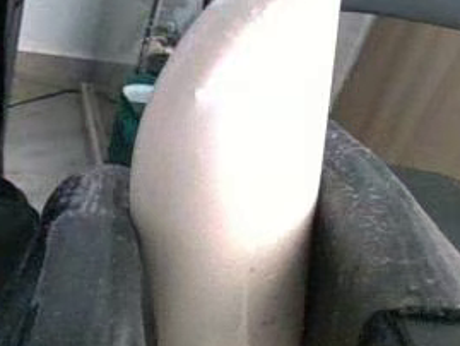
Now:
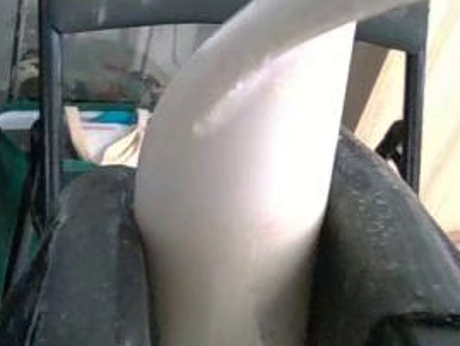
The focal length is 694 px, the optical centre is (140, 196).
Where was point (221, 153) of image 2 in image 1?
moved
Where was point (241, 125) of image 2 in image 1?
moved
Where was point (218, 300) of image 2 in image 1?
moved
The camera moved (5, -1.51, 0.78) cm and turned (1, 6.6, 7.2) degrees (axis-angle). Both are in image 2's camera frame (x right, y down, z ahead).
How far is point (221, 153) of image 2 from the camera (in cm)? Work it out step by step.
In image 1: it moved, so can't triangulate
Depth by eye ≈ 6.6 cm
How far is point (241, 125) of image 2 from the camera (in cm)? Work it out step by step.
In image 1: it moved, so can't triangulate
Depth by eye ≈ 6.4 cm
